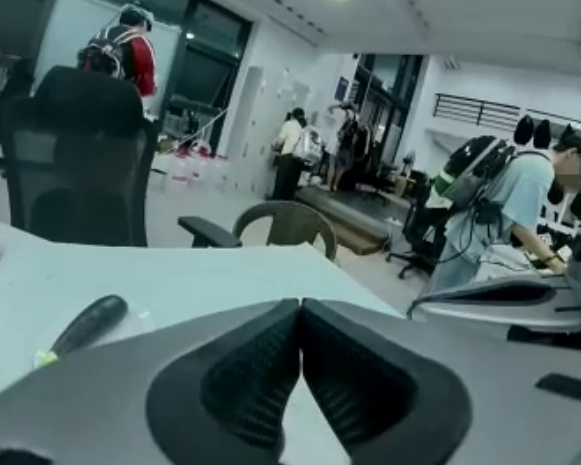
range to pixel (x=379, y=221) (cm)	339.9
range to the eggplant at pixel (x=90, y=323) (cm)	28.7
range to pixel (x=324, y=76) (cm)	393.3
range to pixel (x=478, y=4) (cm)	160.4
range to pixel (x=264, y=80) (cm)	295.2
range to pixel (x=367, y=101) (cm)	422.3
